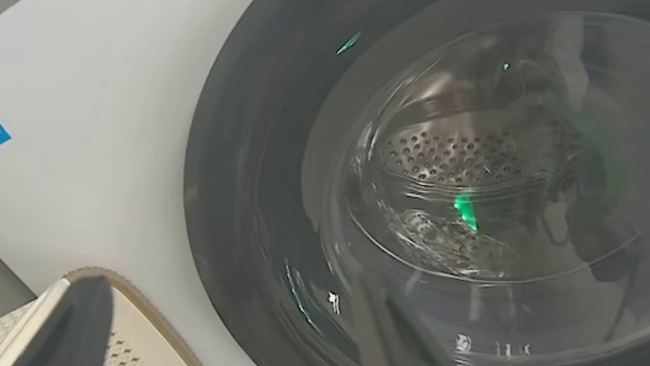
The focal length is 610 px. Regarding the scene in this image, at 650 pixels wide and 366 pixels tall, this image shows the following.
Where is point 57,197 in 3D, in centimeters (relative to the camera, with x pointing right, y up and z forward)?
(-21.0, -1.2, 45.6)

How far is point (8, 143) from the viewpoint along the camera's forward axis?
430mm

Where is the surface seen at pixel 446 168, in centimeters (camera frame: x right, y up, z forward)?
(9.0, 1.1, 47.1)

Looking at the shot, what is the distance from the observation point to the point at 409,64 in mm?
382

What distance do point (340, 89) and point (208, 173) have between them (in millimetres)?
101

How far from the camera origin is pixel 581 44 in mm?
394

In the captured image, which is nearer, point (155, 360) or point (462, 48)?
point (462, 48)

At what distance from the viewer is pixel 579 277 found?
0.507 meters

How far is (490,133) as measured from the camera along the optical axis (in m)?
0.450

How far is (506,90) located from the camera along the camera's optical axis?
1.392 feet

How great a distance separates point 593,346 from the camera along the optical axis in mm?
509

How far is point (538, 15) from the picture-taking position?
0.372 metres

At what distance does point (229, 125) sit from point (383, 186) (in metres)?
0.150

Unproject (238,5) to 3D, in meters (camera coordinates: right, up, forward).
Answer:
(-0.052, 0.106, 0.360)

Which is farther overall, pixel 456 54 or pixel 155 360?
pixel 155 360

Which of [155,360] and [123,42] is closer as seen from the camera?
[123,42]

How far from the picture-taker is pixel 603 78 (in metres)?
0.412

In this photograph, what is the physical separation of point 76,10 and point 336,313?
288 millimetres

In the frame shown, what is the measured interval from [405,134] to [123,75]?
0.202 meters

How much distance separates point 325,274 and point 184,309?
139mm

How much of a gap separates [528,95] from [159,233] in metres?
0.288
